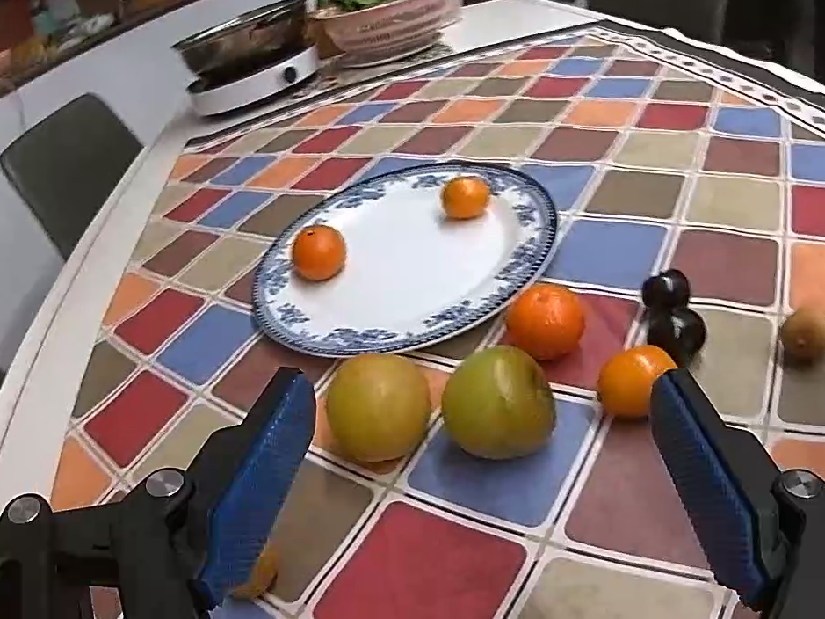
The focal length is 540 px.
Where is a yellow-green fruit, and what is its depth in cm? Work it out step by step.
Pixel: (495, 404)
Edge pixels: (479, 352), (514, 457)
Apparent span = sqrt((514 - 479)**2 + (457 - 352)**2) = 111 px
Real span ~ 4.6 cm
Depth = focal length * real span / apparent span = 540 * 4.6 / 111 = 22.4 cm
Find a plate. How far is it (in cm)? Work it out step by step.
Pixel: (423, 277)
Edge pixels: (252, 304), (556, 217)
Apparent span = sqrt((556 - 252)**2 + (304 - 217)**2) = 316 px
Real span ~ 21.2 cm
Depth = focal length * real span / apparent span = 540 * 21.2 / 316 = 36.2 cm
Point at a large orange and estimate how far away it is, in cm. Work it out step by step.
Pixel: (544, 317)
Edge pixels: (516, 298), (579, 343)
Apparent span = sqrt((579 - 516)**2 + (343 - 298)**2) = 77 px
Real span ~ 3.8 cm
Depth = focal length * real span / apparent span = 540 * 3.8 / 77 = 26.6 cm
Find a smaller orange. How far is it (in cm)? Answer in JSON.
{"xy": [627, 376], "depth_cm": 22.0}
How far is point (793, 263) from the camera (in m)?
0.289
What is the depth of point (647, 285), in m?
0.273
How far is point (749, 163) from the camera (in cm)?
39.4
